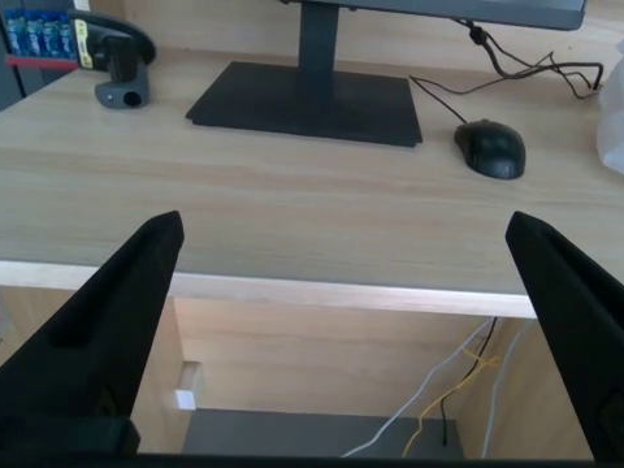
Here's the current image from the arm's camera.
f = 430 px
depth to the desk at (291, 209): 30.6 cm.
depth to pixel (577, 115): 52.6 cm.
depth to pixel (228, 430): 108.0 cm.
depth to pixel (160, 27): 60.7 cm.
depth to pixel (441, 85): 58.5 cm.
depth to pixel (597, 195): 36.2 cm.
